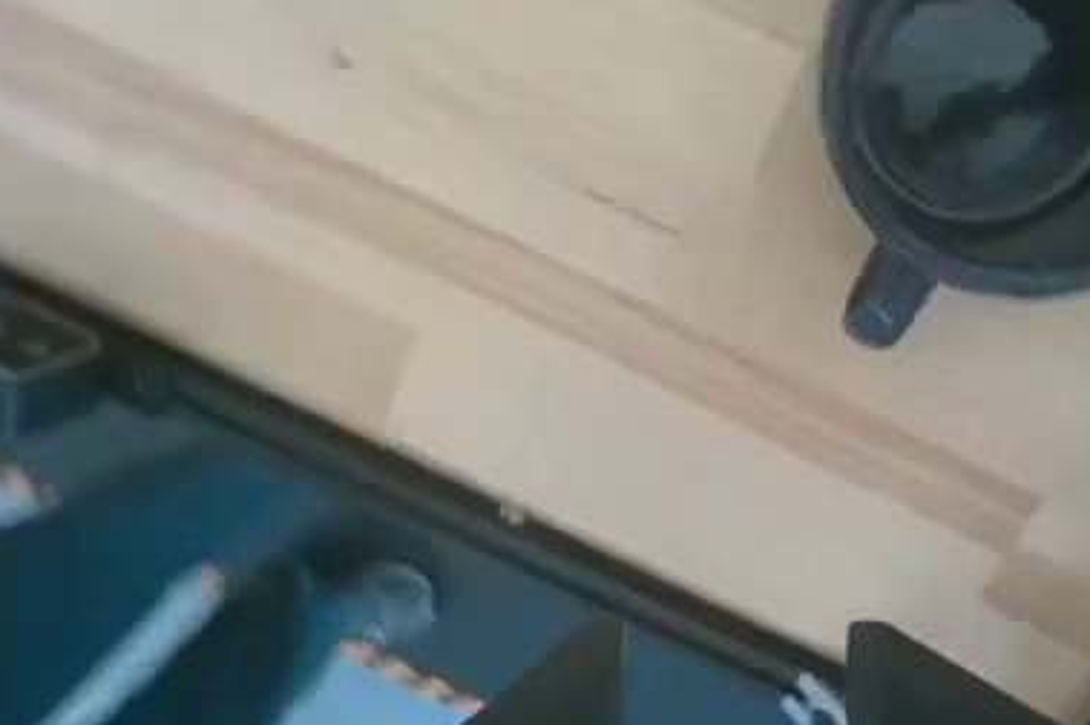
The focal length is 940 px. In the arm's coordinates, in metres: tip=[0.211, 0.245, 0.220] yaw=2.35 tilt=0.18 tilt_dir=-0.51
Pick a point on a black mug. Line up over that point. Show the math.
Black mug: pixel (1054, 105)
Going straight down, the gripper lands at: (811, 278)
Offset right in the image: about 0.070 m
Offset up in the image: about 0.056 m
Image right, in the arm's axes = (cos(yaw), sin(yaw)) = (cos(2.35), sin(2.35)) = (-0.703, 0.711)
Image up, in the arm's axes = (-sin(yaw), cos(yaw)) = (-0.711, -0.703)
Move = offset right * image right + offset up * image up = 0.070 * (-0.703, 0.711) + 0.056 * (-0.711, -0.703) = (-0.089, 0.010) m
New position = tip + move = (0.211, 0.245) + (-0.089, 0.010) = (0.122, 0.255) m
Length of the move = sqrt((-0.089)^2 + 0.010^2) = 0.090 m
Lined up before the move (within 0.02 m)? 0.090 >= 0.02, so no
